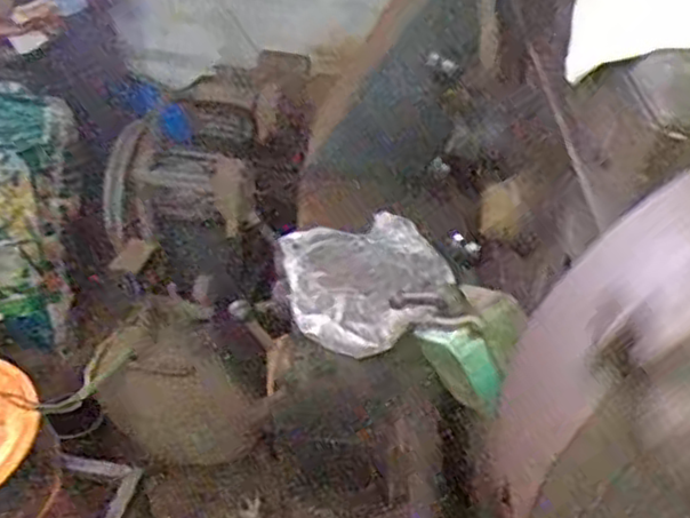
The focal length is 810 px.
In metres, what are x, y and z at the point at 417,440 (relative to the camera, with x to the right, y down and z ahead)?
(0.099, 0.248, 1.091)

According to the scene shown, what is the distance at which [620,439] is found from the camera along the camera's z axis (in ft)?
1.40

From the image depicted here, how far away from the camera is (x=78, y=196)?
5.619ft

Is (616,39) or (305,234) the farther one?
(305,234)

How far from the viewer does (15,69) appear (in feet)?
5.75

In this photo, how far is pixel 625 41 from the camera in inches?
25.04

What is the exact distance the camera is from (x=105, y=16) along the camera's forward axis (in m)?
1.81

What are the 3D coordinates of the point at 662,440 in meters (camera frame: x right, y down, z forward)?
(0.161, 0.092, 0.407)

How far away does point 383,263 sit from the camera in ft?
3.48

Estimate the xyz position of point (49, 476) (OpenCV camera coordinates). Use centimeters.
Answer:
(-49.3, 36.3, 133.2)

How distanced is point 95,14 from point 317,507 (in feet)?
3.91

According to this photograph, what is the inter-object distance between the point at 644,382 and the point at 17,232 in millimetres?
1596

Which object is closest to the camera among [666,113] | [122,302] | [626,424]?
[626,424]

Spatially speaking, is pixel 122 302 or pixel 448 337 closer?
pixel 448 337

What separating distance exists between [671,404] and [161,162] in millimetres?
1057

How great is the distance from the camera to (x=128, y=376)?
1377mm

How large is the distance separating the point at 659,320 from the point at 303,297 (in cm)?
63.3

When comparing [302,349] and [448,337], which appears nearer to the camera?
[448,337]

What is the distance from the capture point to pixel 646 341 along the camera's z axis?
40.2cm

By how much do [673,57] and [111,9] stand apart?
4.926 feet

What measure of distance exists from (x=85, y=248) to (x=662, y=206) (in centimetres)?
149.3

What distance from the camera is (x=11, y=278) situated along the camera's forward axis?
5.785 feet

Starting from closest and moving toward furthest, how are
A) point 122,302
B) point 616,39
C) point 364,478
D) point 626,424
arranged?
point 626,424
point 616,39
point 364,478
point 122,302
